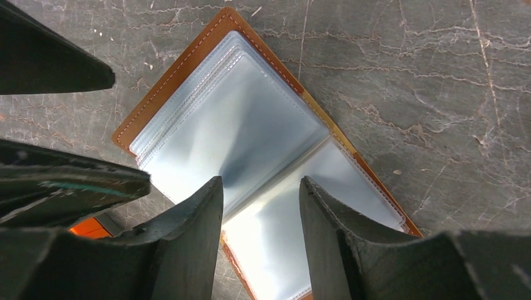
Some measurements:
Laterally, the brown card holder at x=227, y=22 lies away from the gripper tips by 1.6 centimetres to the left.
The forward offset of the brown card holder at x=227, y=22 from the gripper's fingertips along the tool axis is 5.2 centimetres.
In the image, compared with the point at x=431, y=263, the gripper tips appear higher.
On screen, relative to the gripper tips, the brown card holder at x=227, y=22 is higher.
